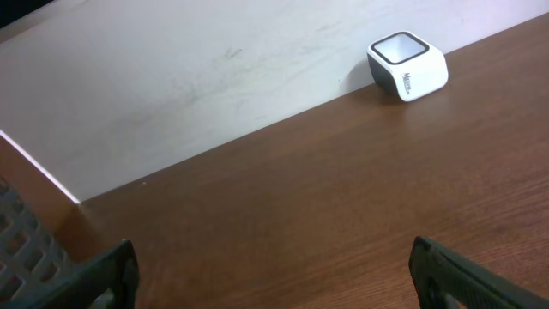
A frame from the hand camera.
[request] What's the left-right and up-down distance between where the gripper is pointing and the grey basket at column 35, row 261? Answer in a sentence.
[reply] Shift 0.239 metres to the left and 0.143 metres down.
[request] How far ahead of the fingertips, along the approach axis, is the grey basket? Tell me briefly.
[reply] Roughly 0.128 metres.
